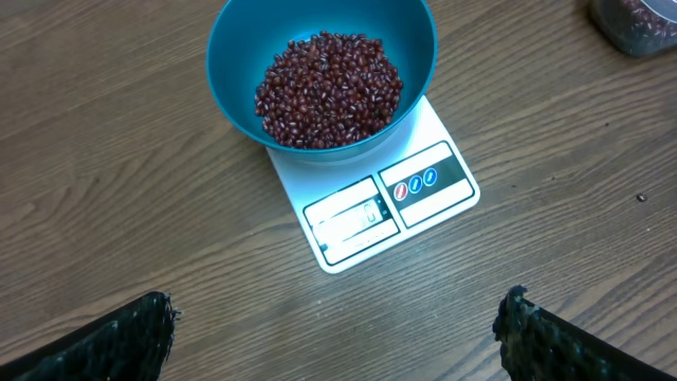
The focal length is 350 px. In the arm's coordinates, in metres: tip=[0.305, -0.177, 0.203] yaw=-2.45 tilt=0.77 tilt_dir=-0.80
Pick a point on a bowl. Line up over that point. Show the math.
Bowl: at (227, 53)
Spot straight below the gripper: (355, 304)
Error right in the picture ≈ -0.096 m
Error up in the picture ≈ 0.187 m
Picture right, in the arm's axes = (cos(yaw), sin(yaw)) = (cos(-2.45), sin(-2.45)) = (-0.770, -0.638)
Picture up, in the arm's axes = (-sin(yaw), cos(yaw)) = (0.638, -0.770)
Move = error right × picture right + error up × picture up = -0.096 × (-0.770, -0.638) + 0.187 × (0.638, -0.770) = (0.193, -0.083) m
Target = tip + move = (0.305, -0.177) + (0.193, -0.083) = (0.498, -0.260) m
Distance to move = √(0.193² + (-0.083)²) = 0.210 m
Lined up to begin with (within 0.02 m)? 0.210 ≥ 0.02, so no
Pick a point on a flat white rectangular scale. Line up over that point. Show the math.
Flat white rectangular scale: at (386, 201)
Spot straight below the gripper: (355, 304)
Error right in the picture ≈ 0.028 m
Error up in the picture ≈ 0.086 m
Picture right, in the arm's axes = (cos(yaw), sin(yaw)) = (cos(-2.45), sin(-2.45)) = (-0.770, -0.638)
Picture up, in the arm's axes = (-sin(yaw), cos(yaw)) = (0.638, -0.770)
Move = error right × picture right + error up × picture up = 0.028 × (-0.770, -0.638) + 0.086 × (0.638, -0.770) = (0.033, -0.084) m
Target = tip + move = (0.305, -0.177) + (0.033, -0.084) = (0.338, -0.261) m
Distance to move = √(0.033² + (-0.084)²) = 0.090 m
Lined up to begin with (within 0.02 m)? 0.090 ≥ 0.02, so no
